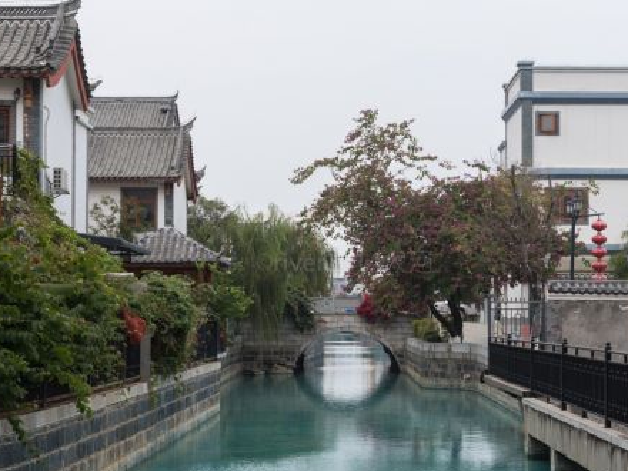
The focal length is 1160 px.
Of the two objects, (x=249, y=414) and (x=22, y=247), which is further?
(x=249, y=414)

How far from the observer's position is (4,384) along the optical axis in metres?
9.76

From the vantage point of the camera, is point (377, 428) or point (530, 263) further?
point (530, 263)

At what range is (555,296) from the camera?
22176 mm

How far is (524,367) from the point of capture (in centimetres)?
1852

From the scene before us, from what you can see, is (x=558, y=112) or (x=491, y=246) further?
(x=558, y=112)

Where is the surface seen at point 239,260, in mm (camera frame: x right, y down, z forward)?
(-2559, 855, 39606)

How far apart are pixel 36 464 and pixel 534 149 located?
3321 cm

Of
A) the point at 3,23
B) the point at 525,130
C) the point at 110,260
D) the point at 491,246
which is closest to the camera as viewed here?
the point at 110,260

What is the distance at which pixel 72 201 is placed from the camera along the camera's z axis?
23.4 metres

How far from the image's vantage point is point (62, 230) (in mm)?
15853

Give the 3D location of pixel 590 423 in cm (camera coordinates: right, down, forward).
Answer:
(316, 215, 1312)

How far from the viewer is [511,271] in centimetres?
3232

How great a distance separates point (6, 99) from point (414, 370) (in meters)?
22.8

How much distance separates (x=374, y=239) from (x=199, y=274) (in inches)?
293

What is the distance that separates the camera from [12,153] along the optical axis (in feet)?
60.6

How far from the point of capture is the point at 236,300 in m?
26.5

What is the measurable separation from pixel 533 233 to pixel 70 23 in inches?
610

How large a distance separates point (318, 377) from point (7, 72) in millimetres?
25561

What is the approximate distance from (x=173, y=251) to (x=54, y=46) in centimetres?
976

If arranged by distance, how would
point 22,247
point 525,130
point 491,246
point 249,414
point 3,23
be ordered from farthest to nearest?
point 525,130 → point 491,246 → point 249,414 → point 3,23 → point 22,247

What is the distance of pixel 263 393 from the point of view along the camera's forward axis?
114 ft

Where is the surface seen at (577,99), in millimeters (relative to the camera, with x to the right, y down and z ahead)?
(9774, -5060, 42792)
